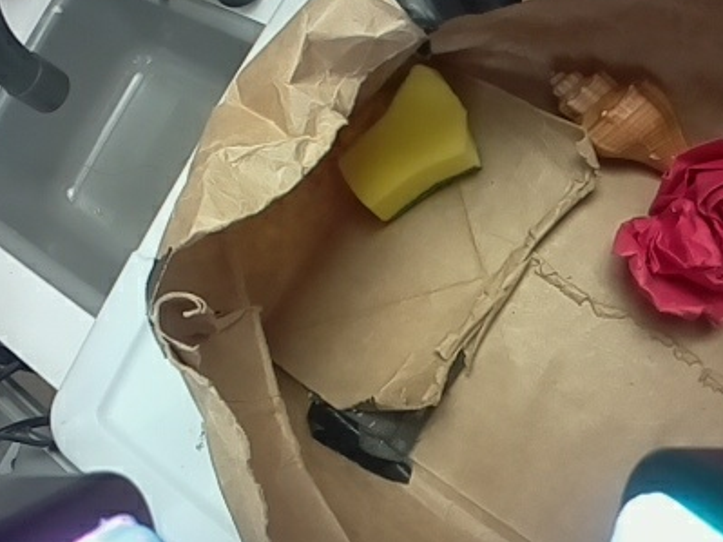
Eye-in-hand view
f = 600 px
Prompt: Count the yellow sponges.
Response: Just one.

Prompt: Find the distance between the sink at (95, 156) and the camera. In centimeters, please. A rough figure will do. Write numbers in words.
Response: forty-three centimetres

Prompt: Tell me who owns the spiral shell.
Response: The photo can't show who owns it.

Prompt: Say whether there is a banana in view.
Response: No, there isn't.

